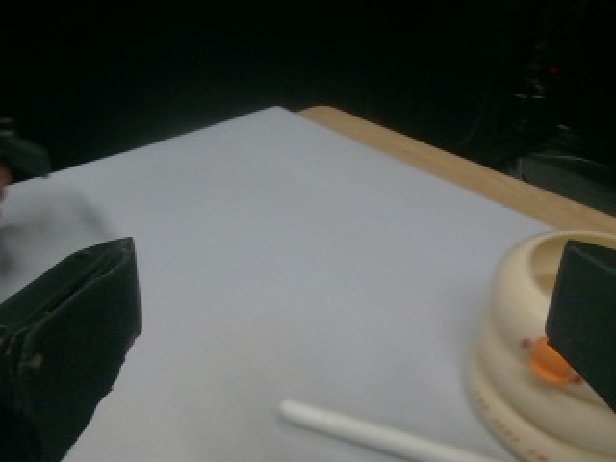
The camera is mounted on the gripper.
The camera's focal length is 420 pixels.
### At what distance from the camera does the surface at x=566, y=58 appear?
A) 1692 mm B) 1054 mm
A

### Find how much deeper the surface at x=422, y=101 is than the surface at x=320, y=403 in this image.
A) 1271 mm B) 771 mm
A

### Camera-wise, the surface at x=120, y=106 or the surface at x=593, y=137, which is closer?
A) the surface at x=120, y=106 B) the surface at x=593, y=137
A

